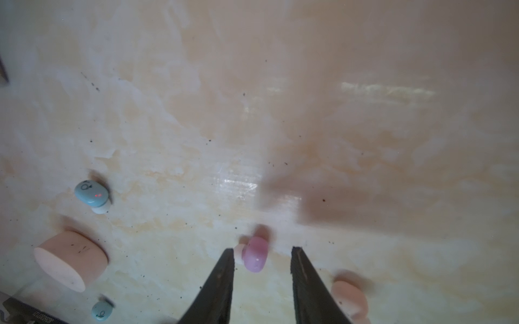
Question: Tell me the along-axis distance from the gripper's tips to the purple earbud located at x=255, y=258. Answer in inches.
Answer: 0.4 inches.

Question: What does the arm have to do, in the gripper's frame, to bring its fingertips to the pink earbud located at x=349, y=297?
[A] left: 2.0 inches; up: 1.2 inches; back: 0.0 inches
[B] right: 2.0 inches; up: 1.2 inches; back: 0.0 inches
[C] right: 2.0 inches; down: 1.2 inches; back: 0.0 inches
[D] left: 2.0 inches; down: 1.2 inches; back: 0.0 inches
Answer: [C] right: 2.0 inches; down: 1.2 inches; back: 0.0 inches

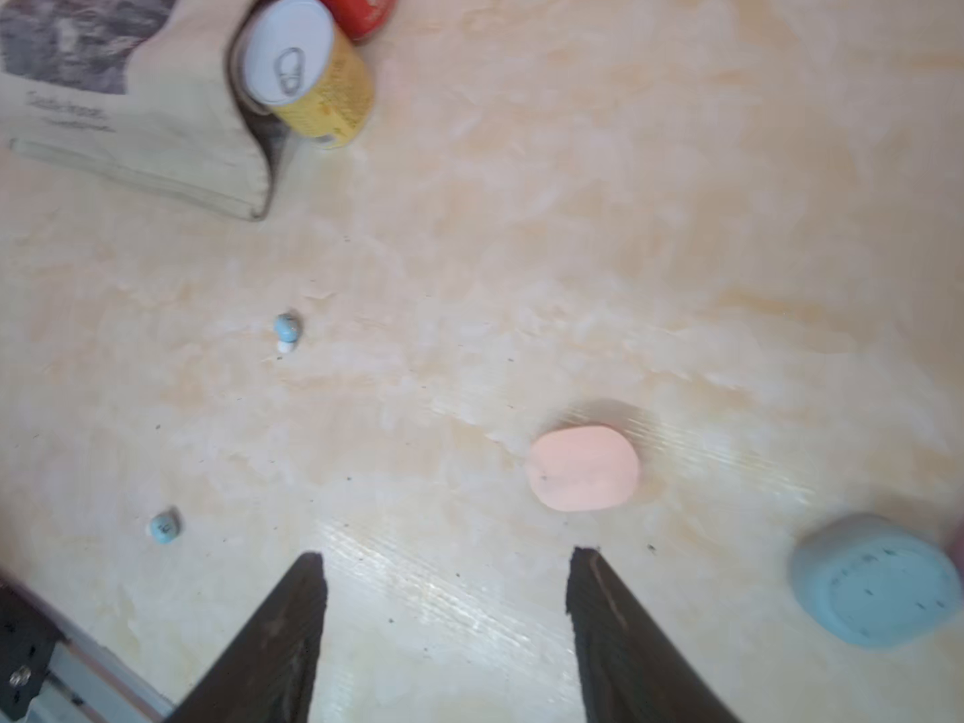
Question: Tell me the along-axis distance from the gripper's tips to the blue case located at x=877, y=580.
[A] 2.8 inches
[B] 1.3 inches
Answer: [A] 2.8 inches

